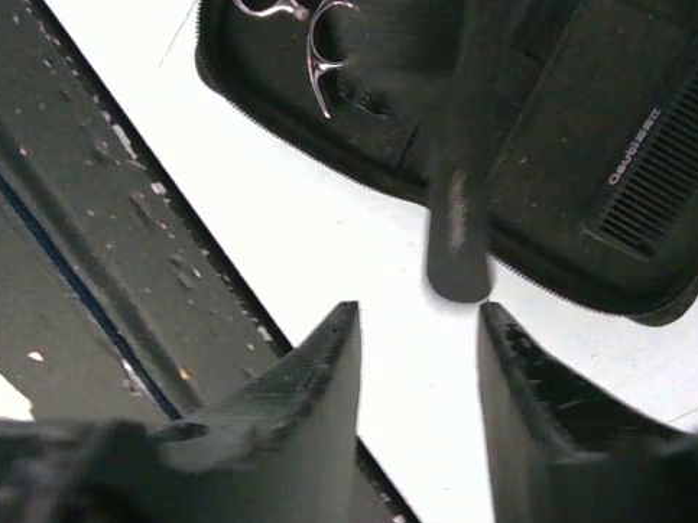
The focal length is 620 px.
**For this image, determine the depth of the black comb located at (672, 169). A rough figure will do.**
around 21 centimetres

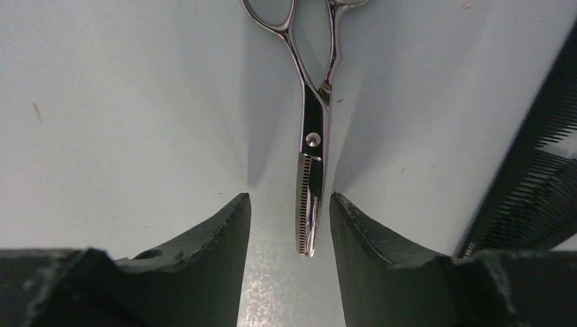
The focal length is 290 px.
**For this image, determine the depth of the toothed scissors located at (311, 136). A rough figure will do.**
around 14 centimetres

